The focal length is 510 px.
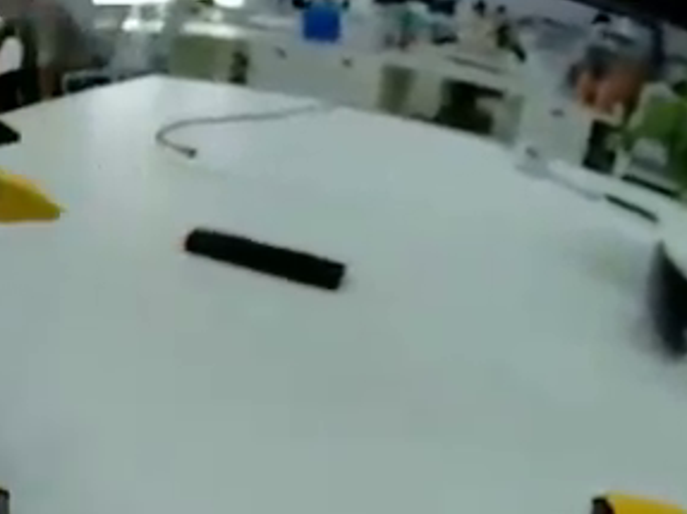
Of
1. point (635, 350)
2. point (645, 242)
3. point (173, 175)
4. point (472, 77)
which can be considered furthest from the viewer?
point (472, 77)

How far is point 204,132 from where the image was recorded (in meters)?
0.805

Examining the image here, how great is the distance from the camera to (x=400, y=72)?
281.9cm

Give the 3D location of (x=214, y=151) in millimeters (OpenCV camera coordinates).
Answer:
(-191, -157, 726)

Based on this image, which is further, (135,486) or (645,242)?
(645,242)

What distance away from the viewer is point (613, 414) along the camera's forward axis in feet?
1.121

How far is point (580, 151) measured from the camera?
241.6 cm

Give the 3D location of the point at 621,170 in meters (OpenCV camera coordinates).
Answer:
(1.461, -0.443, 2.344)

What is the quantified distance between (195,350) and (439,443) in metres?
0.176

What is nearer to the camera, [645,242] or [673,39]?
[645,242]

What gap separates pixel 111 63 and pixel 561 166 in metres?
2.134

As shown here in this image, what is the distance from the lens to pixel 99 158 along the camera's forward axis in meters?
0.643

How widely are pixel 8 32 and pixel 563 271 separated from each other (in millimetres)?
2408

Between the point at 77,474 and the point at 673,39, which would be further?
the point at 673,39

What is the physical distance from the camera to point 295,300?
41.6 cm

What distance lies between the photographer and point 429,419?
317 mm

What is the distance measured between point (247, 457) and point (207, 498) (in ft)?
0.120

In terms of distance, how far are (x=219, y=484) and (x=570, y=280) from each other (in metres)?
0.439

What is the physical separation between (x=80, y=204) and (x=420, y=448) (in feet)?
1.437

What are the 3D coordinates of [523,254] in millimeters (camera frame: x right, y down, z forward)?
(212, -3, 571)

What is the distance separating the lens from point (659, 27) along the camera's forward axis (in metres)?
3.877

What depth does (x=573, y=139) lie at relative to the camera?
7.914 ft

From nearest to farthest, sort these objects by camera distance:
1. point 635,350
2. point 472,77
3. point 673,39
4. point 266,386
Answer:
point 266,386 < point 635,350 < point 472,77 < point 673,39
